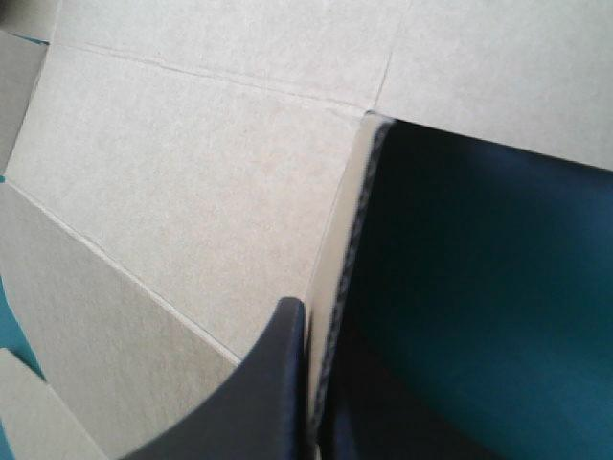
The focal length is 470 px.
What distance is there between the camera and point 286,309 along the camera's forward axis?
0.363 feet

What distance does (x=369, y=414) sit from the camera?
0.233ft

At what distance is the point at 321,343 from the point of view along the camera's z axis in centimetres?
9.7

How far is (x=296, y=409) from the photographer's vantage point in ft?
0.245

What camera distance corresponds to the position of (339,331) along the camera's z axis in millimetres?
99

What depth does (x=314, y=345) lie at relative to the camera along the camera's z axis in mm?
105

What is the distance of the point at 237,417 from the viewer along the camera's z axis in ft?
0.228
